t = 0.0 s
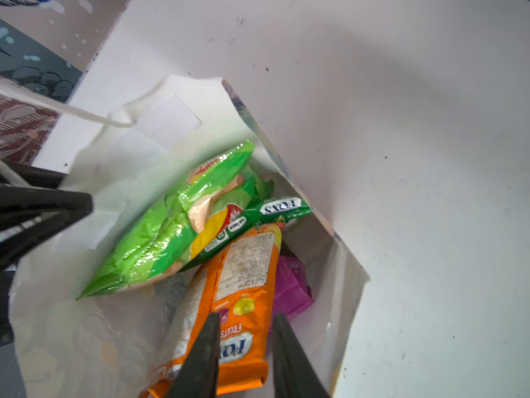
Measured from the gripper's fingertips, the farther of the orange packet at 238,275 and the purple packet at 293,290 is the purple packet.
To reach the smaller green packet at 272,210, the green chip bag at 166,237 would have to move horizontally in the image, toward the right.
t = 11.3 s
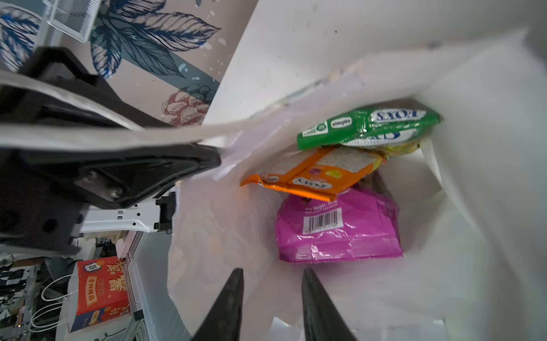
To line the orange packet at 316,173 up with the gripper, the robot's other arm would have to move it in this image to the left.
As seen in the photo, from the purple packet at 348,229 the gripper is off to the left.
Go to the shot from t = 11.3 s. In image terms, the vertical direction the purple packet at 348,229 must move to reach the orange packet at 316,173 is up.
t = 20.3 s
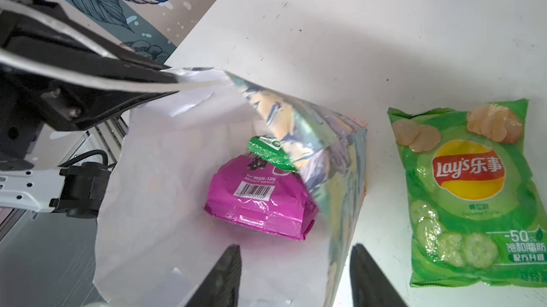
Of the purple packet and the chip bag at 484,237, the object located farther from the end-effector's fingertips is the chip bag.
